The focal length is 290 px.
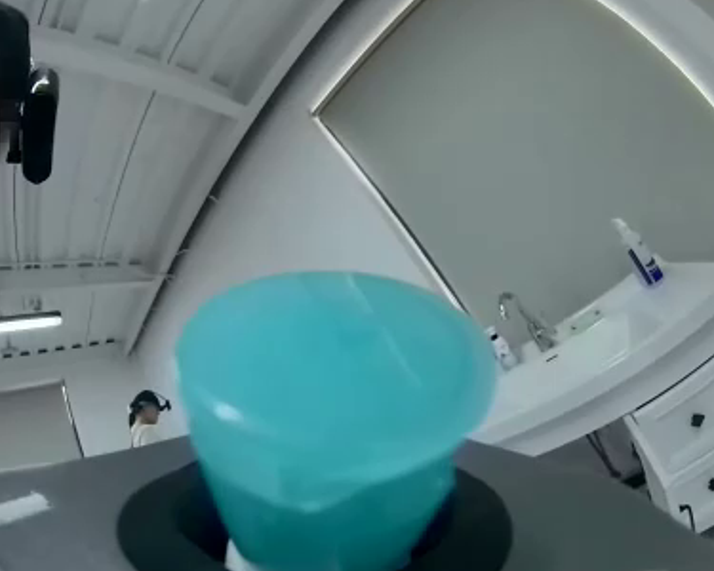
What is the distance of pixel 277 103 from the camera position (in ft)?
5.174

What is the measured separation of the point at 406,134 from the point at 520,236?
739 millimetres

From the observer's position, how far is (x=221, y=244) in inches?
76.35

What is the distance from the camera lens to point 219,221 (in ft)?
6.384

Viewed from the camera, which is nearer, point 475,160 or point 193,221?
point 475,160

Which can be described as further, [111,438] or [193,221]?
[111,438]

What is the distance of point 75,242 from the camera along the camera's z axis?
1.622 m

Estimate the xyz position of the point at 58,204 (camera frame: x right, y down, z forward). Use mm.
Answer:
(-2002, -534, 1298)

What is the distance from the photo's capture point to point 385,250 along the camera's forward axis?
4.250ft

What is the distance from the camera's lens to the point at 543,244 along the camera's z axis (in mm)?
1101

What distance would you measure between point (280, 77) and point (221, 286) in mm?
1472

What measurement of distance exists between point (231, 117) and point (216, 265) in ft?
3.502

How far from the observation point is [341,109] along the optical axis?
1.529m

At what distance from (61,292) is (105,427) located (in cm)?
185.8

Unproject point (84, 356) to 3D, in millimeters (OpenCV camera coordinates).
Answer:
(-3441, 978, 2704)

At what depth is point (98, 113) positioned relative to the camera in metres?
1.060

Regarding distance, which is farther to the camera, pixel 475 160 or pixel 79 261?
pixel 79 261

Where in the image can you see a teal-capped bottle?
[330,417]
